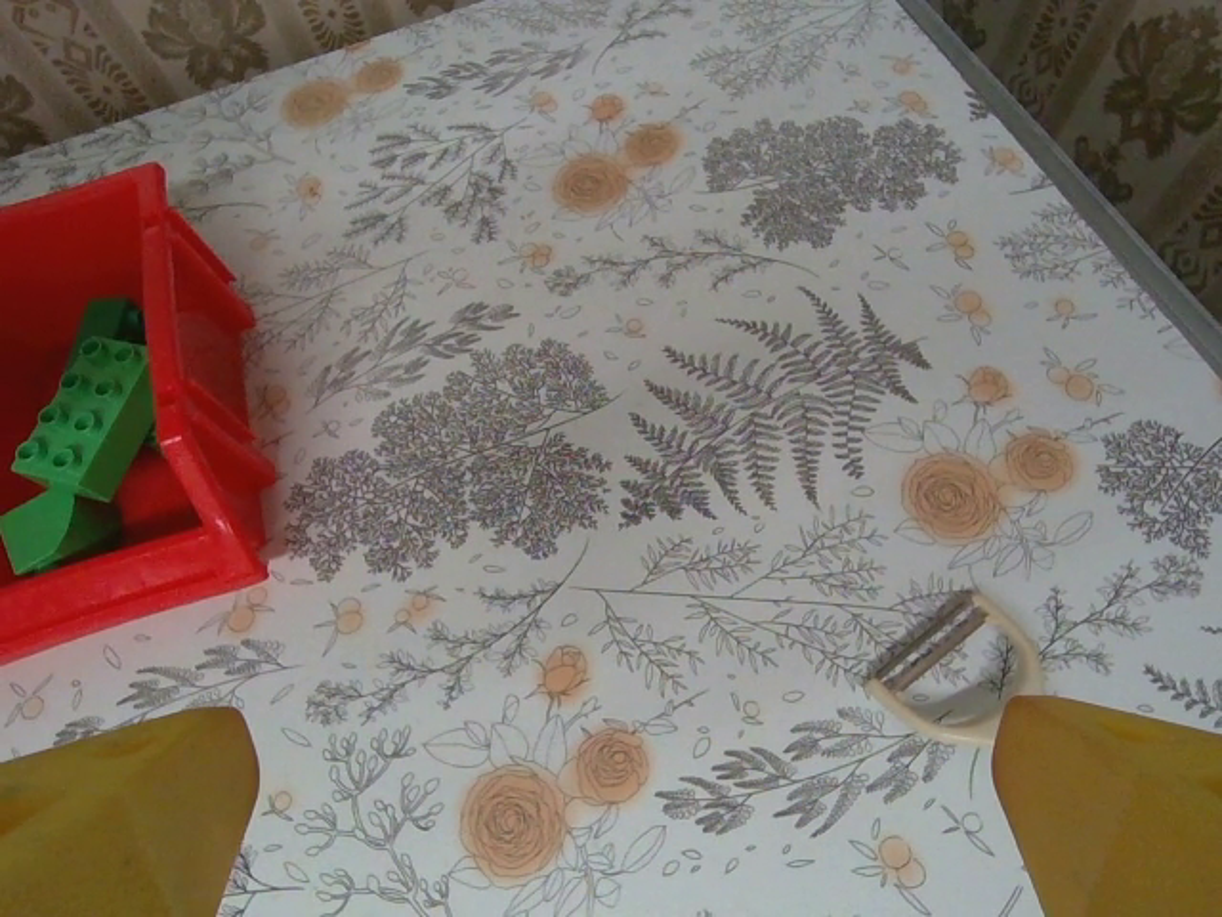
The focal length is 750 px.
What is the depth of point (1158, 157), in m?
0.379
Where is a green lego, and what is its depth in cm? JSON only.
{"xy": [90, 430], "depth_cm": 29.0}
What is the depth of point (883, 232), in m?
0.367
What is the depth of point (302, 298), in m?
0.379
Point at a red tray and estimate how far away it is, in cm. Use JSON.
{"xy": [107, 237], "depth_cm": 33.0}
